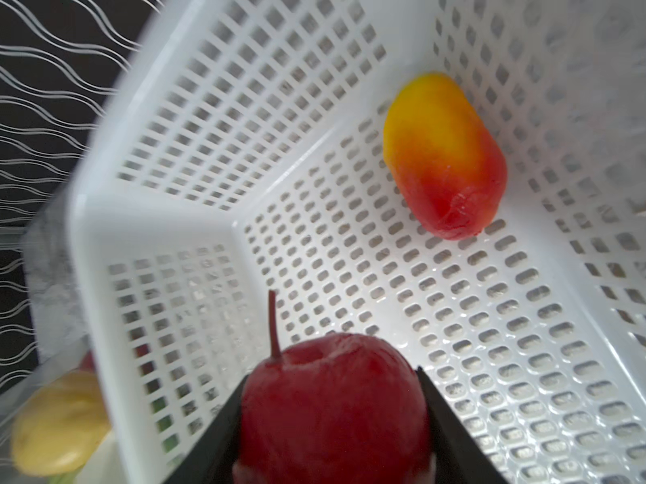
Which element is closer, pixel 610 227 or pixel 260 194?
pixel 610 227

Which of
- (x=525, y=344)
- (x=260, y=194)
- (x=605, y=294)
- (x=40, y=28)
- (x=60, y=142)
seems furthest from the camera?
(x=60, y=142)

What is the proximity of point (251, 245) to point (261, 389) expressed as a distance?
0.172 meters

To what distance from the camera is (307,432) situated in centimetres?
6.2

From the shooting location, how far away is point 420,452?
63 mm

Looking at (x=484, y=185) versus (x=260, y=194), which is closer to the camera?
(x=484, y=185)

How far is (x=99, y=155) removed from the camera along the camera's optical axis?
0.159m

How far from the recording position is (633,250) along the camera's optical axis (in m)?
0.090

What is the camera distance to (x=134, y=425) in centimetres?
15.4

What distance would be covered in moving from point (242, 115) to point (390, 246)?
11.9 cm

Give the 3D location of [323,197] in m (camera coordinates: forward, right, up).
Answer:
(0.200, 0.000, 0.031)

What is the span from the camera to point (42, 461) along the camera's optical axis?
0.217 meters

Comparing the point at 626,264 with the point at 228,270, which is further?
the point at 228,270

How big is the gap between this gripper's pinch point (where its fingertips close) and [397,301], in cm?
9.3

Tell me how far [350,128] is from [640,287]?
160 mm

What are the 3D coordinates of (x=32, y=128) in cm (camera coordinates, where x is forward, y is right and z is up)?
(37.2, -38.7, 14.2)

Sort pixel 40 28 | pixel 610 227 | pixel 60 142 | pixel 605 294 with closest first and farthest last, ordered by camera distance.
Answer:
pixel 610 227
pixel 605 294
pixel 40 28
pixel 60 142

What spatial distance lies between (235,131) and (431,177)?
121 millimetres

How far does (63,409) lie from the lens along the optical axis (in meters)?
0.227

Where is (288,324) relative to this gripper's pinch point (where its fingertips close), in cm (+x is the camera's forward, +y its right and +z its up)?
(12.6, -3.1, -1.4)

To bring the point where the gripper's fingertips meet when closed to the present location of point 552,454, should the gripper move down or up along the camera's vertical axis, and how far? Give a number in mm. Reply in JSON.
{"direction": "down", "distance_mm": 55}

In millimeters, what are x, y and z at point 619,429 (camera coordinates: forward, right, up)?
(124, 140, -83)

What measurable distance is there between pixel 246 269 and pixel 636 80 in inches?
9.01

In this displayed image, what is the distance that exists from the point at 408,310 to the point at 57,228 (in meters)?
0.566

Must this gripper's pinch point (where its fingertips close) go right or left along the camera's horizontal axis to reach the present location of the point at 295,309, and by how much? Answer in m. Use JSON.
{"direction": "left", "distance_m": 0.025}

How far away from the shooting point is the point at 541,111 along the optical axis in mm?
96

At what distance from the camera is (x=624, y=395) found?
4.82 inches
